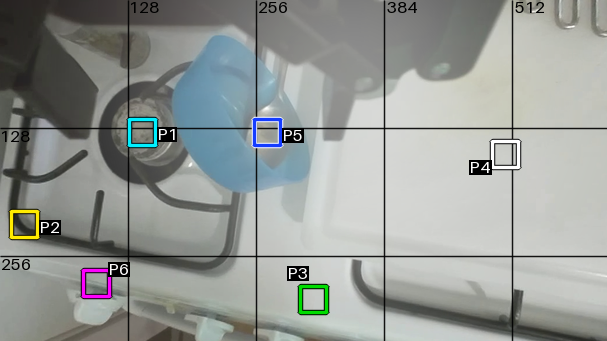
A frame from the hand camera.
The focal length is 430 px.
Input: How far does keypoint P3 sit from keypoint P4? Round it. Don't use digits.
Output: eighteen centimetres
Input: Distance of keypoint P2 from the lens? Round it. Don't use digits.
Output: forty-one centimetres
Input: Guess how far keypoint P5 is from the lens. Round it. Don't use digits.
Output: thirty-four centimetres
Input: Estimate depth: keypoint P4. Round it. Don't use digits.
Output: twenty-nine centimetres
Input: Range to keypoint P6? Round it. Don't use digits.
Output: forty-two centimetres
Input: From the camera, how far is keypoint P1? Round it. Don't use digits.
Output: thirty-nine centimetres
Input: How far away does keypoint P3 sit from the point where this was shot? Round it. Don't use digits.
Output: thirty-five centimetres
